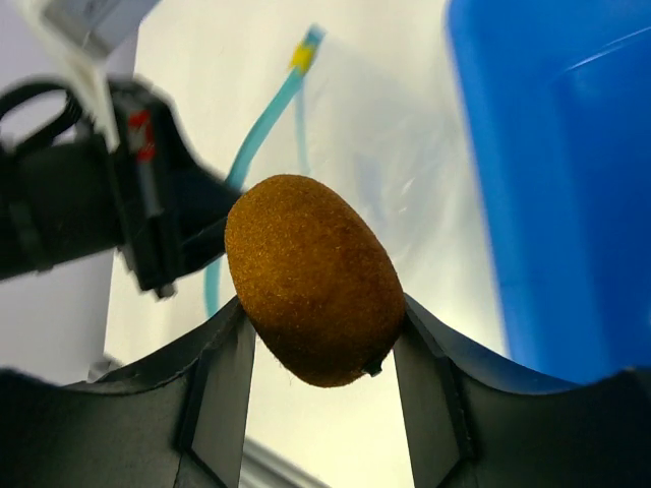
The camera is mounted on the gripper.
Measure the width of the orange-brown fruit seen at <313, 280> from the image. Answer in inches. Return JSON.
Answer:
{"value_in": 2}
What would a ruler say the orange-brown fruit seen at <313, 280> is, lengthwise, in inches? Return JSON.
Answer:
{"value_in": 3}
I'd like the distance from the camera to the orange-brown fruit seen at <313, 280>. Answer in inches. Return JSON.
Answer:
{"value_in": 4}
